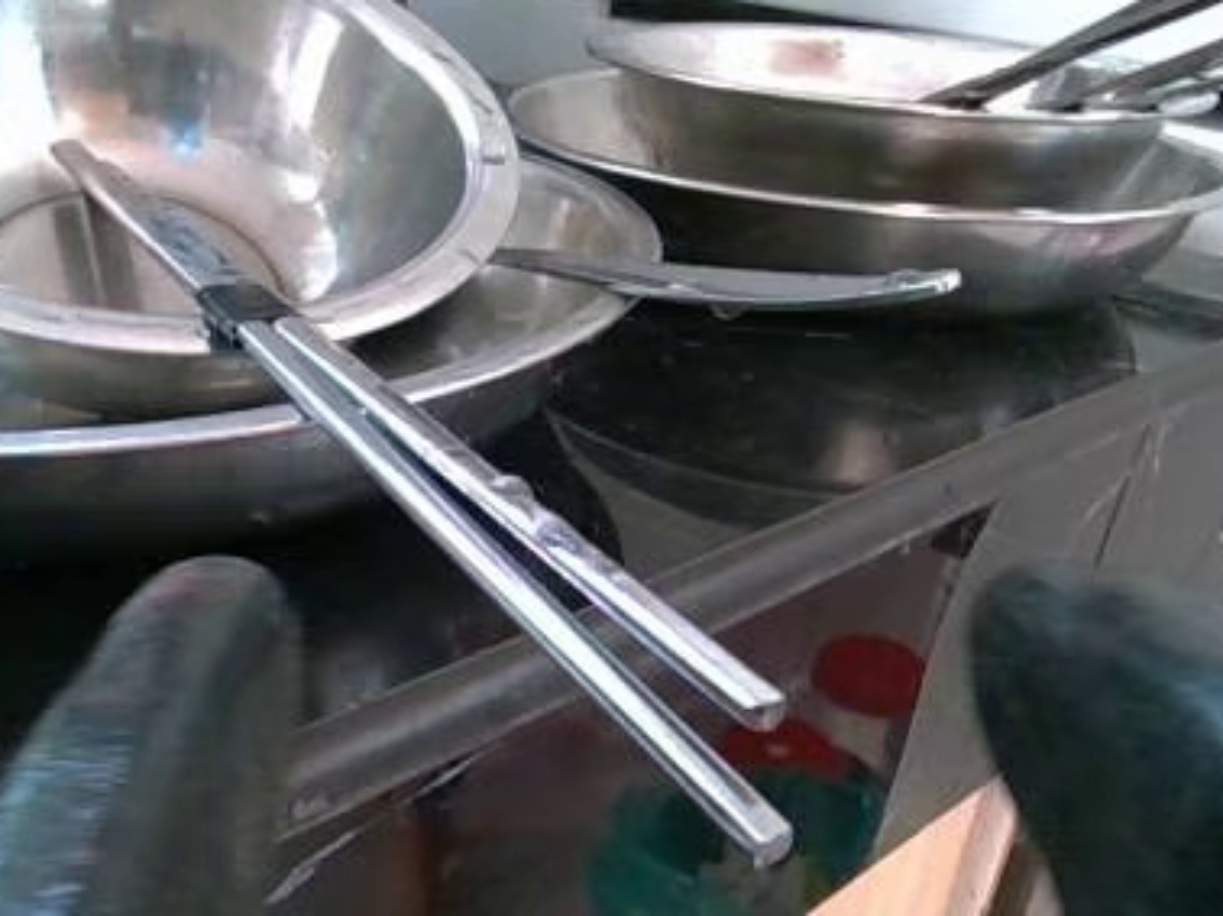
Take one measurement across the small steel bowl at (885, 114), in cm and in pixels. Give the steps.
Physical size ≈ 12.2 cm
Edge pixels: (622, 98), (1161, 132)
Apparent size = √((1161 - 622)² + (132 - 98)²) = 540 px
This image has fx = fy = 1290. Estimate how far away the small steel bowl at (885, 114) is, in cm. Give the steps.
Depth = focal length × physical size / apparent size = 1290 × 12.2 / 540 = 29.1 cm
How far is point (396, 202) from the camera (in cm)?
23.3
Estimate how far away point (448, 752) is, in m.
0.164
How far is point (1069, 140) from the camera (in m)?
0.278
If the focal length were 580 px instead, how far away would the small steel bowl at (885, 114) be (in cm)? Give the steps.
Depth = focal length × physical size / apparent size = 580 × 12.2 / 540 = 13.1 cm
